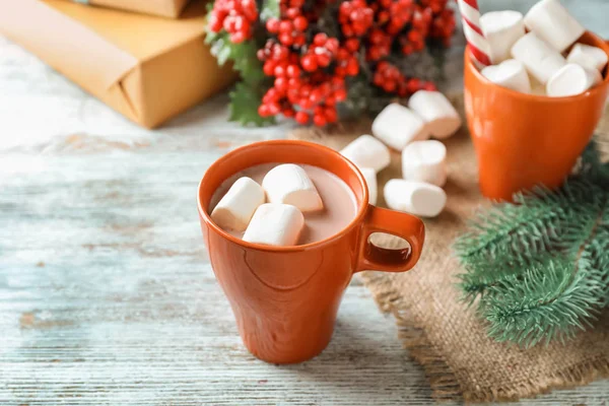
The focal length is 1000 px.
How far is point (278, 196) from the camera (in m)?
0.520
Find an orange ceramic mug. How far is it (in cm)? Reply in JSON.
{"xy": [303, 272], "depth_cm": 50.2}
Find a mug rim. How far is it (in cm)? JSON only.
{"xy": [286, 249], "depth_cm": 48.8}
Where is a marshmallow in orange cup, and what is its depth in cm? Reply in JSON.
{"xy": [291, 188], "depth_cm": 51.7}
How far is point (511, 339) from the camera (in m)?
0.563
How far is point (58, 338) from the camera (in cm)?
57.9
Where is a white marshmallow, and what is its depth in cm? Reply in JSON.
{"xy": [275, 225], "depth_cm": 49.8}
